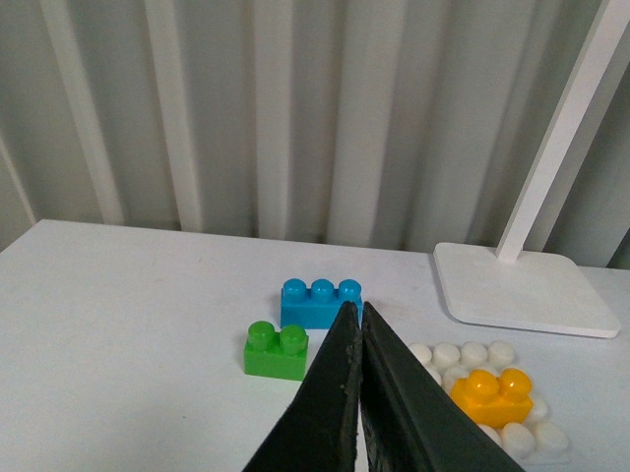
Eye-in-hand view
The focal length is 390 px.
1. Point (553, 283) — depth?
56.3 cm
2. If you stretched a string from the yellow block seen at (493, 395) straight to point (492, 62), how long would it be?
42.2 cm
3. What's the depth of the yellow block seen at (493, 395) in this frame?
34.8 cm
